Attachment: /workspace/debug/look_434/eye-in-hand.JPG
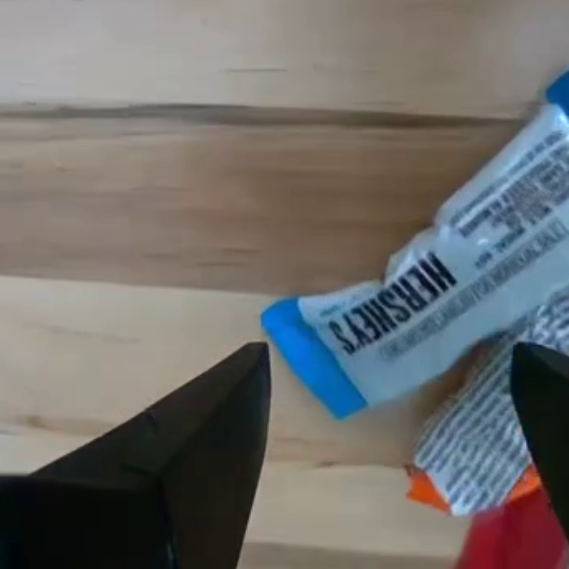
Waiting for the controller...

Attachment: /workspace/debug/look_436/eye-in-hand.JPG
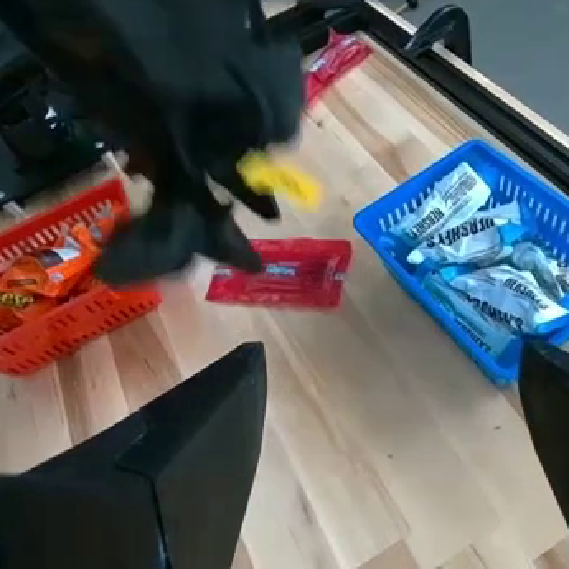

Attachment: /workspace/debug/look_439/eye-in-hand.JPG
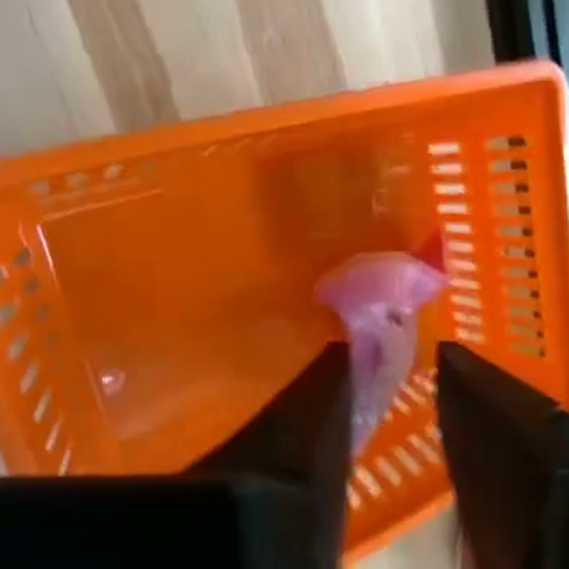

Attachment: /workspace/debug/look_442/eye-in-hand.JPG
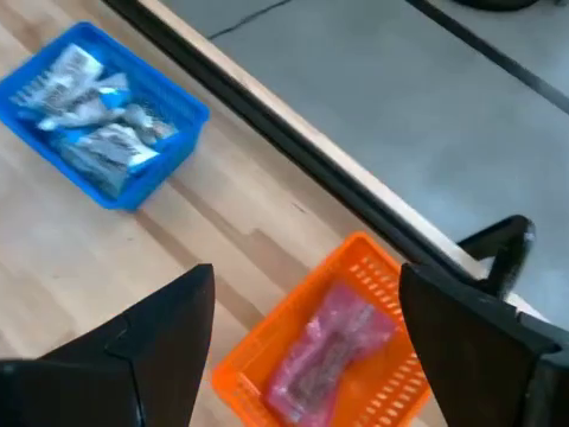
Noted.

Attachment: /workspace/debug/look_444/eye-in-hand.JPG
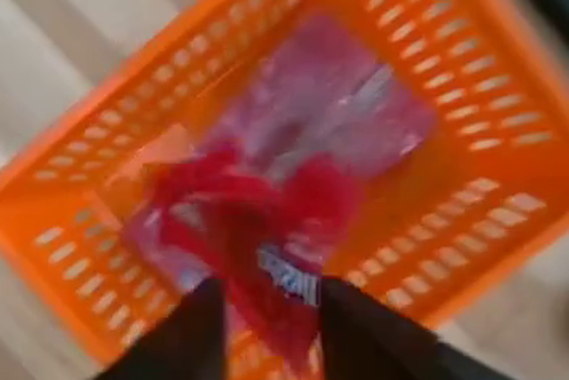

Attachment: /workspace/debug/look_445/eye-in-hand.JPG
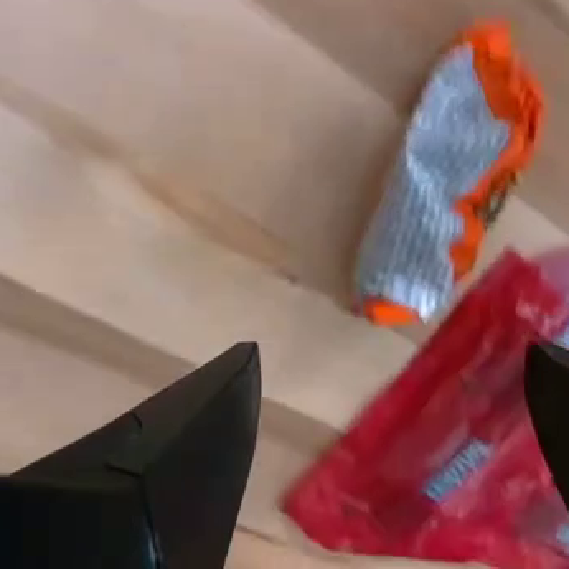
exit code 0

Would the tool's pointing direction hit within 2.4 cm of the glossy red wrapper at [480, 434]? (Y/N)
N
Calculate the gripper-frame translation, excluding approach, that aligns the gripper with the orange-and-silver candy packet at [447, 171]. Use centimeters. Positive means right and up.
(+1.3, +3.3)
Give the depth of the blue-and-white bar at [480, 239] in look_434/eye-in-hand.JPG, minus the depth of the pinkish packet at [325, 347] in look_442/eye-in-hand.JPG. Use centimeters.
-20.6
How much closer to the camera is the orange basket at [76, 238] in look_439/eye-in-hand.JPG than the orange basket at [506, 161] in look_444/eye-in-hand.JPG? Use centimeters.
2.8
